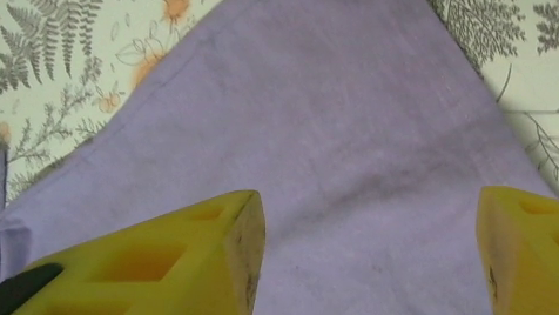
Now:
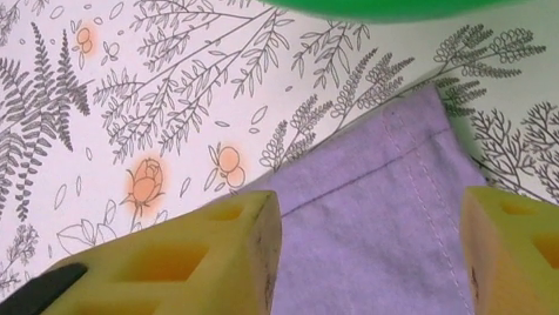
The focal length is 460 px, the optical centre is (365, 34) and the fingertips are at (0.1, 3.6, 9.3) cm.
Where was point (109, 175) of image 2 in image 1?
[150, 6]
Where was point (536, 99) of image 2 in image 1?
out of view
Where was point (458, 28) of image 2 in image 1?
out of view
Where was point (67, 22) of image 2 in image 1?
out of view
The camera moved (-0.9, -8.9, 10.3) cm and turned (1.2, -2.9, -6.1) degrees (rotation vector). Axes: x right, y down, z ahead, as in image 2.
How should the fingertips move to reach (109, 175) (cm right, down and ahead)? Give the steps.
Same point in image 1: (150, 6)
Lens distortion: small
Without the rotation = (150, 6) rotated by (-1.2, 2.9, 6.1) degrees = (182, -5)
Parallax in y = -5 - 175 = -180 px
Pixels from centre = -5 - 34 = -39 px
Depth = (focal length * move down - pixels from centre * move ahead) / parallax = (460 * (-8.9) - (-39) * 10.3) / (-180) = (-4094 - (-401.7)) / (-180) = -3692.3 / (-180) = 20.5 cm
Right of the camera = (x - centre x) * depth / focal length = (109 - 365) * 20.5 / 460 = -11.4 cm
Down from the camera = (y - centre y) * depth / focal length = (175 - 34) * 20.5 / 460 = 6.3 cm
From the fingertips = (right, down, depth) - fingertips = (-11.4, 6.3, 20.5) - (0.1, 3.6, 9.3) = (-11.5, 2.7, 11.2) cm
Between the fingers? no
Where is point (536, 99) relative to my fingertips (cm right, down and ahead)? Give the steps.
Same point in image 1: out of view, so can't triangulate
Depth ≈ 13.7 cm
Right of the camera = (x - centre x) * depth / focal length = (536 - 365) * 13.7 / 460 = 5.1 cm
Down from the camera = (y - centre y) * depth / focal length = (99 - 34) * 13.7 / 460 = 1.9 cm
From the fingertips = (right, down, depth) - fingertips = (5.1, 1.9, 13.7) - (0.1, 3.6, 9.3) = (5.0, -1.7, 4.4) cm
Between the fingers? no
